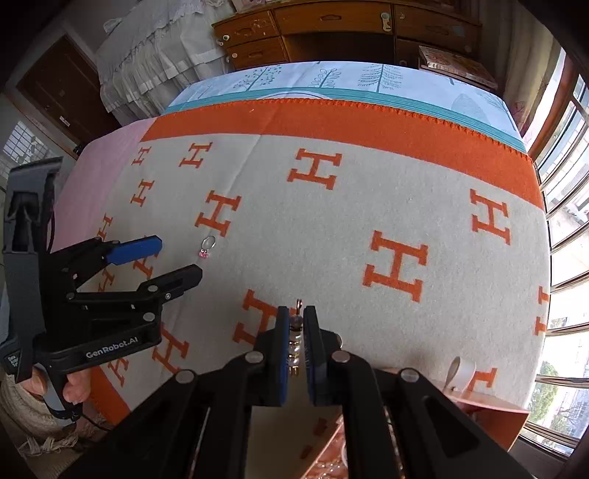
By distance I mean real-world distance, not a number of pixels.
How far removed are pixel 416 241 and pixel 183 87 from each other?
4.964 ft

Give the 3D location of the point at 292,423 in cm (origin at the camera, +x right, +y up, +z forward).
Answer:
(-0.2, -13.0, 13.7)

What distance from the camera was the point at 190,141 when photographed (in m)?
0.281

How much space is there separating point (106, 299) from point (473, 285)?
256 mm

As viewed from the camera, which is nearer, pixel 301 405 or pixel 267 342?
pixel 267 342

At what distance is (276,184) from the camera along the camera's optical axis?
8.20 inches

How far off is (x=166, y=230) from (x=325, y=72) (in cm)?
32.5

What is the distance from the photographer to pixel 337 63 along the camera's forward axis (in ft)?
0.895

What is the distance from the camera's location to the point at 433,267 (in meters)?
0.148

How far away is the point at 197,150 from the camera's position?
266 millimetres

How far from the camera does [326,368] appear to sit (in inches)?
2.97

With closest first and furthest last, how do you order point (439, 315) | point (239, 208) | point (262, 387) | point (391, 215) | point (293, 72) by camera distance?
1. point (262, 387)
2. point (439, 315)
3. point (391, 215)
4. point (239, 208)
5. point (293, 72)

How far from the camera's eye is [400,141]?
19.0 cm

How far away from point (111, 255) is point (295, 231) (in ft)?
0.548

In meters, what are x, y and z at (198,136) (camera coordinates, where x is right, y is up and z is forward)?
(-0.143, 0.174, 0.279)

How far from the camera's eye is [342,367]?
73 mm

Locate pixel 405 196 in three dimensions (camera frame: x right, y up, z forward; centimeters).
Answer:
(9.4, 4.8, 17.1)

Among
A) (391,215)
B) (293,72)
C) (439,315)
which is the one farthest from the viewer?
(293,72)

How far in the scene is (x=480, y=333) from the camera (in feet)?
0.395

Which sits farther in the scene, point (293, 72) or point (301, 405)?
point (293, 72)

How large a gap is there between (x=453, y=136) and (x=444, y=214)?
0.108 metres

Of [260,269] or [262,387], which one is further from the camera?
[260,269]

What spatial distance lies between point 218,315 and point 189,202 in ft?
0.445
